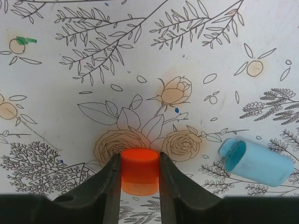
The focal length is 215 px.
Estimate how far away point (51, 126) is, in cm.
13.9
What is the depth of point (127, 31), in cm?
11.1
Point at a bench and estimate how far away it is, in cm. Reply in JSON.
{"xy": [61, 113], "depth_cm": 13.4}
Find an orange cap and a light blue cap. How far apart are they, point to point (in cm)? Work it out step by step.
Orange cap: at (139, 165), depth ~ 13.8 cm
Light blue cap: at (256, 165), depth ~ 13.2 cm
Offset in the image plane ~ 7.3 cm
Depth offset = 13.8 - 13.2 = 0.6 cm
Straight-line distance = sqrt(offset in the image plane**2 + depth offset**2) = sqrt(7.3**2 + 0.6**2) = 7.3 cm
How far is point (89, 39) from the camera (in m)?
0.11
